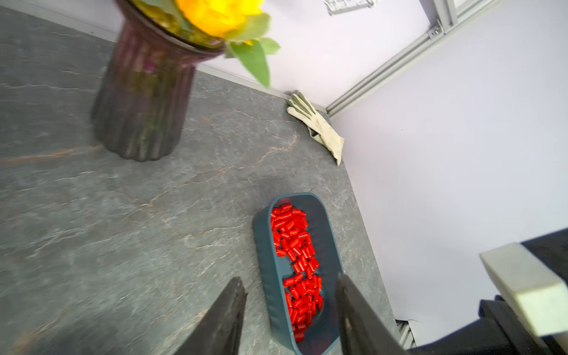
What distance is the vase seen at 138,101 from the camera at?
21.5 cm

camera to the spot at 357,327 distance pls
6.8 cm

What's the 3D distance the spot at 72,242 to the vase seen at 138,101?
16.2 cm

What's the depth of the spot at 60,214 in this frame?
22.0 cm

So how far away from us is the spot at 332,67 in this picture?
58.8 cm

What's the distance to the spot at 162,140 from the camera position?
26.6 cm

